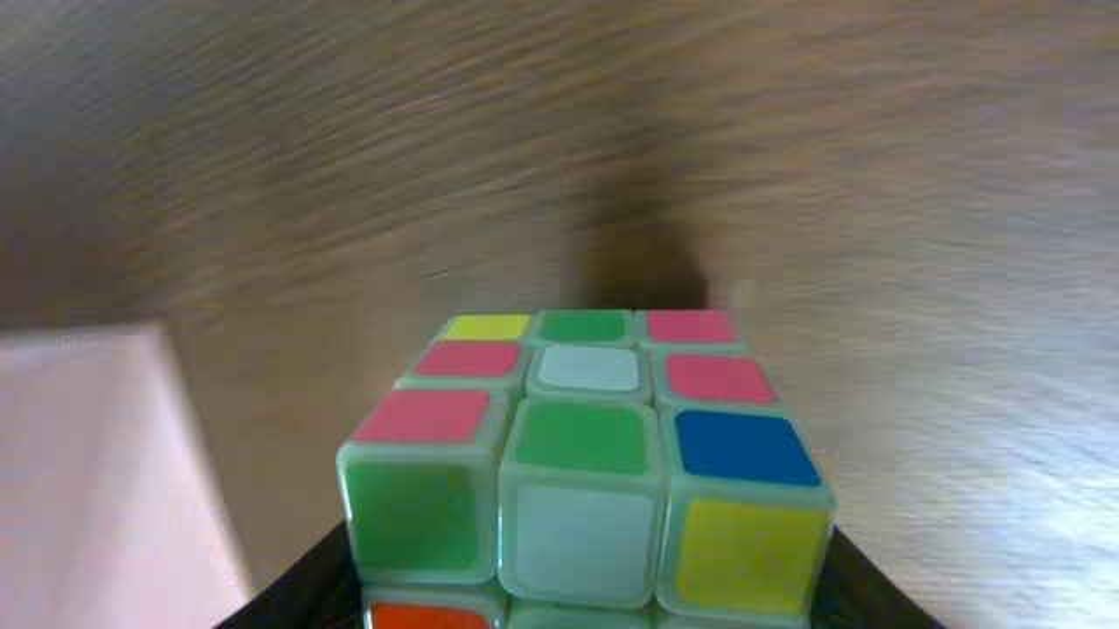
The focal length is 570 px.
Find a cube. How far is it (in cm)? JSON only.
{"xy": [581, 479], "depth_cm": 6.2}
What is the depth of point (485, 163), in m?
0.134
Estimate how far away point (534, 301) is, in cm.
13.8
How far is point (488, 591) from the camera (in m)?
0.068
